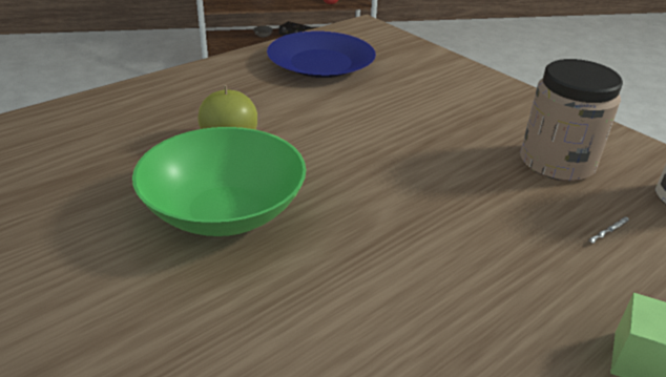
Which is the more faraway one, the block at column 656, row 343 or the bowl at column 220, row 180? The bowl.
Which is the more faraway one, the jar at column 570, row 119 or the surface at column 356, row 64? The surface at column 356, row 64.
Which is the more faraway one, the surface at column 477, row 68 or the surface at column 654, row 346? The surface at column 477, row 68.
